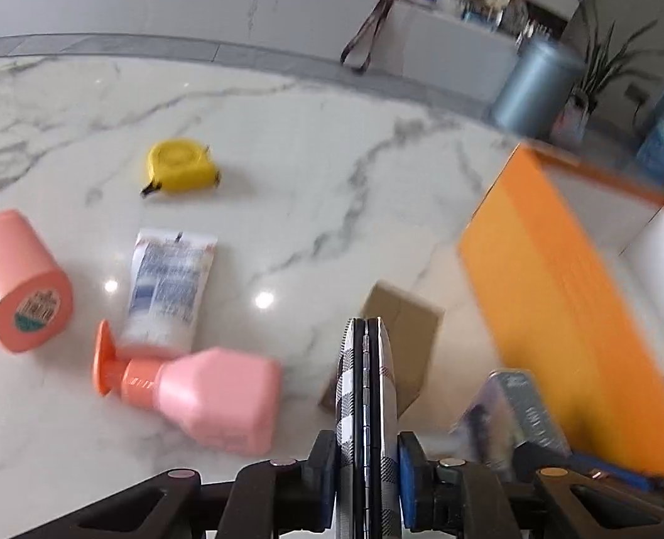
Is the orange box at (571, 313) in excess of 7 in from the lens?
yes
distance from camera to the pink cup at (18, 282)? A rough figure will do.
21 cm
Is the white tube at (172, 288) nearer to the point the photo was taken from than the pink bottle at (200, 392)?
no
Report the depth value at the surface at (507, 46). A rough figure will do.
165 cm
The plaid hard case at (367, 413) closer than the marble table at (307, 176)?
yes
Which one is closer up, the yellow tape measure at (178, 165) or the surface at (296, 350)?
the surface at (296, 350)
